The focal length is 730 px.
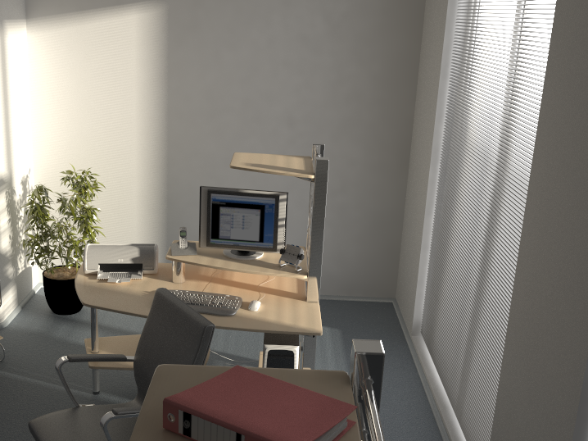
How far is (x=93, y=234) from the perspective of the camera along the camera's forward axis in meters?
5.69

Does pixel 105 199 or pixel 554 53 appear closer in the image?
pixel 554 53

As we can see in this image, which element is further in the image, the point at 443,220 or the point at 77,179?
the point at 77,179

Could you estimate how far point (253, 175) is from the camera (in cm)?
588

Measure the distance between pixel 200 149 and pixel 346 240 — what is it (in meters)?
1.41

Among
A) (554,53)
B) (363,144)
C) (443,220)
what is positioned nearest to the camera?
(554,53)

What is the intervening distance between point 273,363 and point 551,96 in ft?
6.80

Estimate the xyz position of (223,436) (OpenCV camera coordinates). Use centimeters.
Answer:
(-14, 42, 143)

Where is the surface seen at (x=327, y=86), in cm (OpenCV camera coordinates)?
(26, -105, 569)

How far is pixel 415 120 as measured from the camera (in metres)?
5.69

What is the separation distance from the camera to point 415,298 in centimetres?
533

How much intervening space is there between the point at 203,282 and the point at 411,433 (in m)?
1.52

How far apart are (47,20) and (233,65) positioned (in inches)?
56.0

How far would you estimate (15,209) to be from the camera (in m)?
5.51

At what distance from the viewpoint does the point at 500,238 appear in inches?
141

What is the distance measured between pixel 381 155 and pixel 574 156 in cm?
329

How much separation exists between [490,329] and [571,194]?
125cm

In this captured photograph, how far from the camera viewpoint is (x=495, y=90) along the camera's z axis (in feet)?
12.6

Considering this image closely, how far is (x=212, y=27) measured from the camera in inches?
219

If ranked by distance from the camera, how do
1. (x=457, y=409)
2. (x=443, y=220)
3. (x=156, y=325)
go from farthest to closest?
(x=443, y=220), (x=457, y=409), (x=156, y=325)

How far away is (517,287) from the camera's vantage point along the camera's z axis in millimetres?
3119

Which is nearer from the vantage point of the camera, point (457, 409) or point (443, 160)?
point (457, 409)

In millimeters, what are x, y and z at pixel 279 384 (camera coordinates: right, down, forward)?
(-32, 371, 1639)
